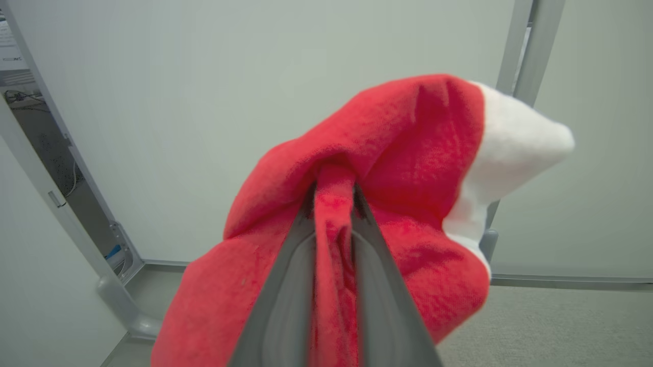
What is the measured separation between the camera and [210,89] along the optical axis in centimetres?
45.6

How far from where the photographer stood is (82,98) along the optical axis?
0.480 meters

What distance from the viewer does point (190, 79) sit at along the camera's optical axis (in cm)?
44.9

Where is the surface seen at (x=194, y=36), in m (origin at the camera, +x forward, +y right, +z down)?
(0.411, -0.222, -0.235)

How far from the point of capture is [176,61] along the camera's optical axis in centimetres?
43.4

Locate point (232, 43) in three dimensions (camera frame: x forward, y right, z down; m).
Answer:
(0.413, -0.157, -0.223)

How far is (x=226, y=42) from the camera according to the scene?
0.412 m

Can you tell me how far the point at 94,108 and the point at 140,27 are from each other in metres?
0.212

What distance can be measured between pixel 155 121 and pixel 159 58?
0.127 metres

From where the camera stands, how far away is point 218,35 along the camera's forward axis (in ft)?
1.339

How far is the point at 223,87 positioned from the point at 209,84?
0.025m

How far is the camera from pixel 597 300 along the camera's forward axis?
1.005 ft

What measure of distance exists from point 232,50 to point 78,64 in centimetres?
31.2

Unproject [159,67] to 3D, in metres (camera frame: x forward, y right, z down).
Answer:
(0.441, -0.302, -0.198)

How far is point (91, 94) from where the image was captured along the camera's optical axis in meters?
0.475

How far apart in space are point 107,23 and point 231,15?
228 mm

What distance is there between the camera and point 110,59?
438mm
